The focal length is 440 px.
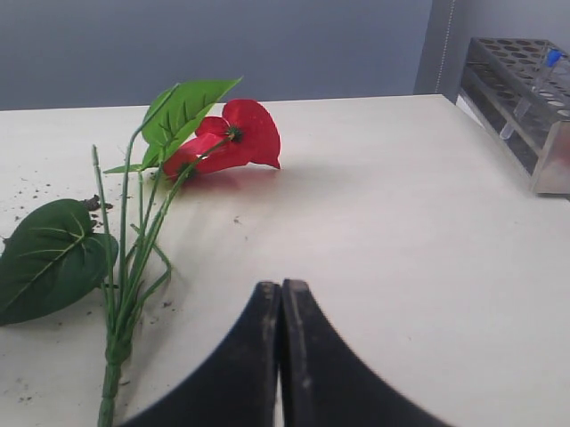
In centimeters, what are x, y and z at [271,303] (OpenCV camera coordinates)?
(-0.3, 2.5, 10.0)

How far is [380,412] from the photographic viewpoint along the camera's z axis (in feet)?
0.203

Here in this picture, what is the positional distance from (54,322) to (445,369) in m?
0.289

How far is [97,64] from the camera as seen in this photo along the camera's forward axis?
943 millimetres

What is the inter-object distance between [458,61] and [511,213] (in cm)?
69.2

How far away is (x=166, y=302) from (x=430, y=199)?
29.4 cm

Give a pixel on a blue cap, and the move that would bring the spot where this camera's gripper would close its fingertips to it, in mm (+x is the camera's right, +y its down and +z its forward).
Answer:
(553,57), offset (301, -186, 373)

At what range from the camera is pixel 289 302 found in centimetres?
10.0

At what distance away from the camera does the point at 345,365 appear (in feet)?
0.252

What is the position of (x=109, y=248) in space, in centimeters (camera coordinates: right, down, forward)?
(-13.4, 4.0, 33.8)

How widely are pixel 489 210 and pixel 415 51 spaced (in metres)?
0.735

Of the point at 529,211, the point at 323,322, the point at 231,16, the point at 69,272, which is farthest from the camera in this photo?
the point at 231,16

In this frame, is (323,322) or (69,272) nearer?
(323,322)

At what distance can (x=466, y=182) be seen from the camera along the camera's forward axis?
506 millimetres

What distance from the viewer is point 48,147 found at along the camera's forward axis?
56.0 cm

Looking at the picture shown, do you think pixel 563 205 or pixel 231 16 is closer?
pixel 563 205

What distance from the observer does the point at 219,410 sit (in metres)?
0.062

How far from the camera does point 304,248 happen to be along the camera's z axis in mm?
409
